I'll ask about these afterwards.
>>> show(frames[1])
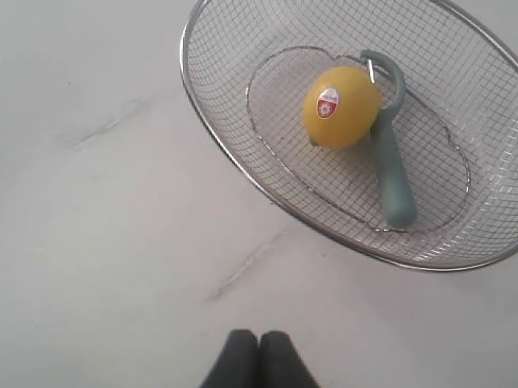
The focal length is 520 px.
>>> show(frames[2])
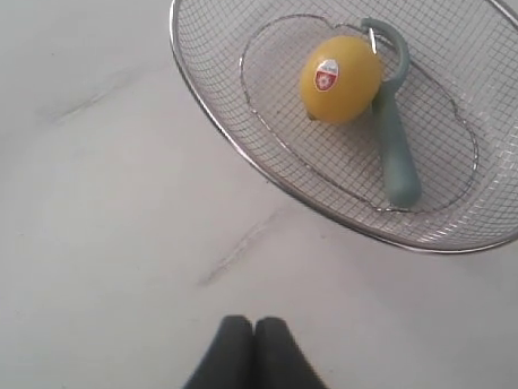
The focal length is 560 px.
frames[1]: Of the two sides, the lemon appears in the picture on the right.
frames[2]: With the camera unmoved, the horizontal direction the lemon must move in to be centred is left.
